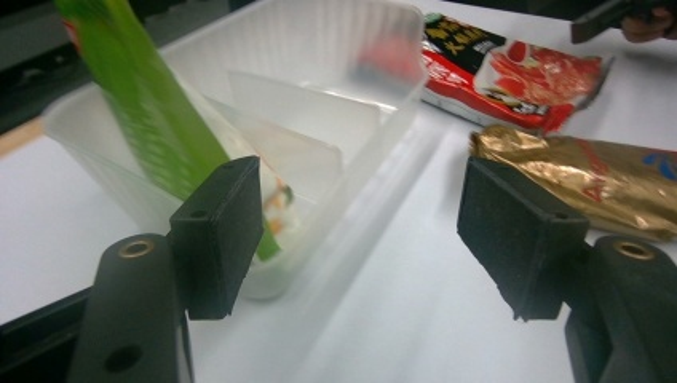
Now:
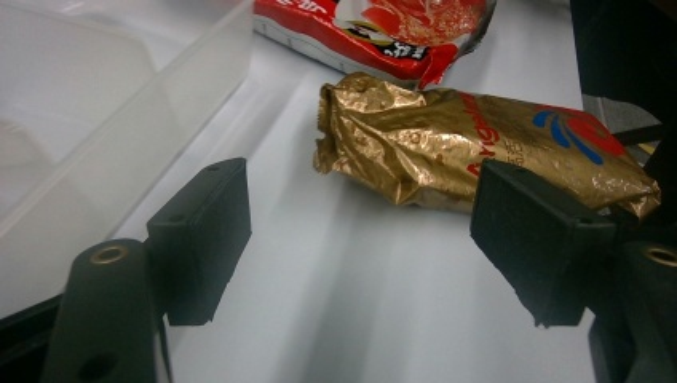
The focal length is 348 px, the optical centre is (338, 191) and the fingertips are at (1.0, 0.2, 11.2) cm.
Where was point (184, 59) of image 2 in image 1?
[391, 119]
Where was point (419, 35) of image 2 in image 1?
[540, 97]
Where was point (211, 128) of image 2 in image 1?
[391, 159]
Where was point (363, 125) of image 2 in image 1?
[500, 158]
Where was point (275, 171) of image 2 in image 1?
[434, 188]
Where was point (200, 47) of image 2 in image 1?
[400, 110]
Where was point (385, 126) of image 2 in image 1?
[517, 160]
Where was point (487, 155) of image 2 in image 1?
[598, 182]
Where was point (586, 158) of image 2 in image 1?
out of view
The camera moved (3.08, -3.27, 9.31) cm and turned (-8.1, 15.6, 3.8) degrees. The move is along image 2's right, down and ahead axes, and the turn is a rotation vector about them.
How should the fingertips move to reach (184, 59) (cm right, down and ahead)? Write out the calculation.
In image 1: (391, 119)
Lens distortion: small
Corrected for the turn = (391, 119) rotated by (8.1, -15.6, -3.8) degrees = (289, 65)
Shift in x = 289 − 184 = 105 px
Pixels from centre = 289 − 338 = -49 px
Depth = (focal length × move right − pixels from centre × move ahead) / shift = (348 × 3.08 − (-49) × 9.31) / 105 = (1071.84 − (-456.19)) / 105 = 1528.03 / 105 = 14.6 cm
Right of the camera = (x − centre x) × depth / focal length = (184 − 338) × 14.6 / 348 = -6.5 cm
Down from the camera = (y − centre y) × depth / focal length = (59 − 191) × 14.6 / 348 = -5.5 cm
Offset = (right, down, depth) − fingertips = (-6.5, -5.5, 14.6) − (1.0, 0.2, 11.2) = (-7.5, -5.7, 3.4) cm
Between the fingers? no
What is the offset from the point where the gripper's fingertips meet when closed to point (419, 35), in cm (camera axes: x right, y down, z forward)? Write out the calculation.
In image 1: (540, 97)
Lens distortion: small
Corrected for the turn = (540, 97) rotated by (8.1, -15.6, -3.8) degrees = (427, 45)
Shift in y = 45 − 35 = 10 px
Pixels from centre = 45 − 191 = -146 px
Depth = (focal length × move down − pixels from centre × move ahead) / shift = (348 × (-3.27) − (-146) × 9.31) / 10 = (-1137.96 − (-1359.26)) / 10 = 221.3 / 10 = 22.1 cm
Right of the camera = (x − centre x) × depth / focal length = (419 − 338) × 22.1 / 348 = 5.1 cm
Down from the camera = (y − centre y) × depth / focal length = (35 − 191) × 22.1 / 348 = -9.9 cm
Offset = (right, down, depth) − fingertips = (5.1, -9.9, 22.1) − (1.0, 0.2, 11.2) = (4.1, -10.1, 10.9) cm
Between the fingers? no
